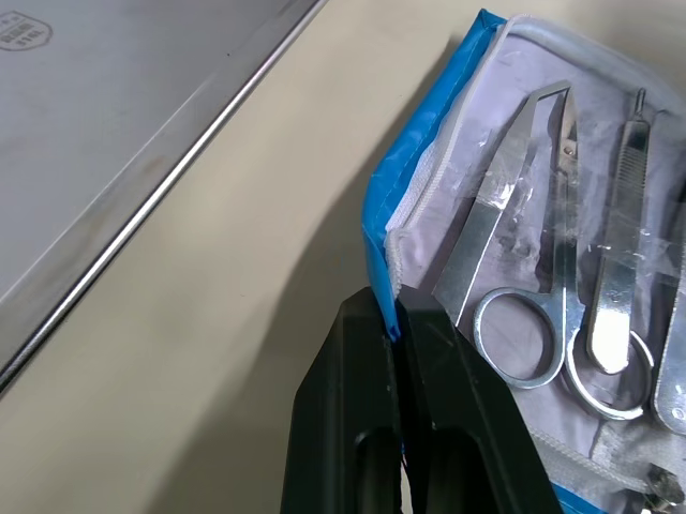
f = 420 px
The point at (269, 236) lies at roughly 11.5 centimeters from the camera.
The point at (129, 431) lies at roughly 8.9 centimeters from the camera.
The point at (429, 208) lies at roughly 11.8 centimeters from the camera.
